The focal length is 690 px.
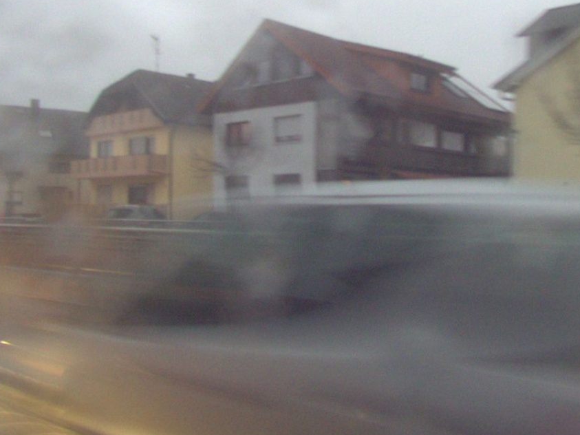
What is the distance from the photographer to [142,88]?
137 ft

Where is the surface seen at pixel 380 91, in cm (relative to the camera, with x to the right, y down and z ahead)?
(428, -582, 3233)

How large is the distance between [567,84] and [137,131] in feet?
84.6

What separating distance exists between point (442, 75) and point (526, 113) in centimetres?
1111

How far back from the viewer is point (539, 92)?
2388 cm

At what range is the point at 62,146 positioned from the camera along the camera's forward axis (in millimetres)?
64773

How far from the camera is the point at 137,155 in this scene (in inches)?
1675

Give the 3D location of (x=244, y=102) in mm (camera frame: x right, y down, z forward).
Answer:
(-2286, -5643, 34722)

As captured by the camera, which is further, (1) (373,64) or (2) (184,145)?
(2) (184,145)

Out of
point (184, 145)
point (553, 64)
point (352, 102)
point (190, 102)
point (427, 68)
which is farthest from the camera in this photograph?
point (190, 102)

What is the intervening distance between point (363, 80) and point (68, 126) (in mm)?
43617

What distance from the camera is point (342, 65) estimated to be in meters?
33.7

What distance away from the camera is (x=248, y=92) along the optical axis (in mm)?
34761

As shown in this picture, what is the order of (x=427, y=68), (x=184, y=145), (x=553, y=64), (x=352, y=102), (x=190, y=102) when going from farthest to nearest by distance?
(x=190, y=102), (x=184, y=145), (x=427, y=68), (x=352, y=102), (x=553, y=64)

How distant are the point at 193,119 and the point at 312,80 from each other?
799cm

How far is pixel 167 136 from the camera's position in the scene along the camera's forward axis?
130 ft

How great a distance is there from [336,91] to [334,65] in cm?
348

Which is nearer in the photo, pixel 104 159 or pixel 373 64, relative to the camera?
pixel 373 64

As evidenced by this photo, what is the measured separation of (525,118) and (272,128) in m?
12.9

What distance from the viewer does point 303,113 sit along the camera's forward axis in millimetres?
31707

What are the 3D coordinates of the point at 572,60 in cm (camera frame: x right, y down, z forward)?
(967, -521, 2317)

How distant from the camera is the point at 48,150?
63497mm

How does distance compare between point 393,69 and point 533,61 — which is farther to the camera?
point 393,69
